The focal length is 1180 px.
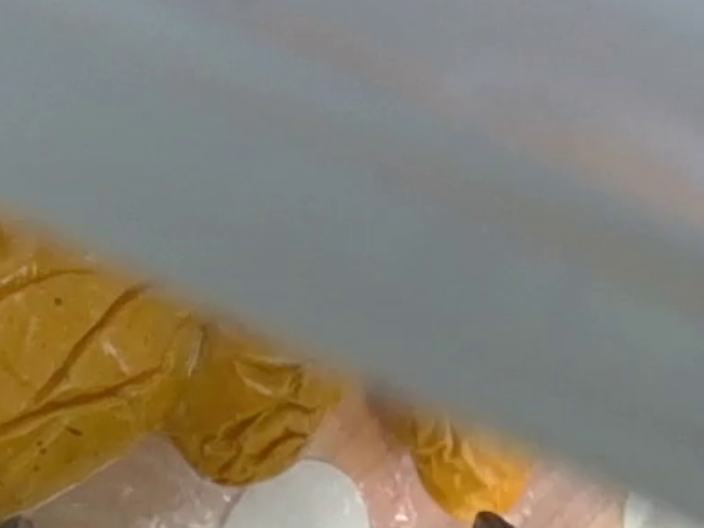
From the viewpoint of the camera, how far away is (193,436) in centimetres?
14.9

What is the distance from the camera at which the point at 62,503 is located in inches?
5.98

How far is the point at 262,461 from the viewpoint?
0.503 feet

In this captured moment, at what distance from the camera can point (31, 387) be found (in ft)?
0.417

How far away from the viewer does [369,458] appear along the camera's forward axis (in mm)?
185

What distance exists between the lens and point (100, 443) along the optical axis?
0.437ft
